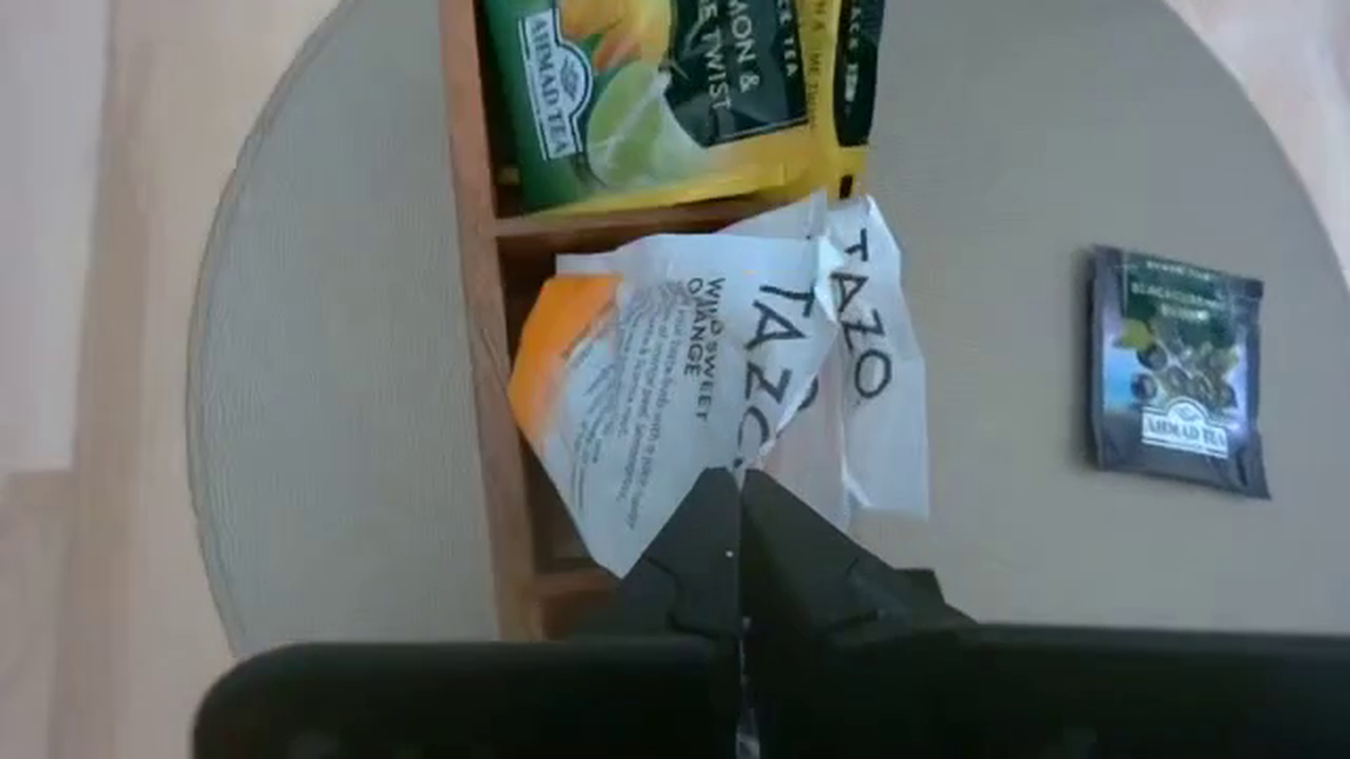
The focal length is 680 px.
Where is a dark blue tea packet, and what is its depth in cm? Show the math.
Pixel: (1173, 308)
Edge pixels: (1180, 264), (1180, 477)
Size in the image = 477 - 264 = 213 px
Physical size ~ 7.4 cm
Distance from the camera = focal length * physical size / size in the image = 680 * 7.4 / 213 = 23.6 cm
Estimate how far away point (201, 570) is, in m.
0.17
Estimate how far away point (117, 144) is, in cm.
18.7
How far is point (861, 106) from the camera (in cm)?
14.2
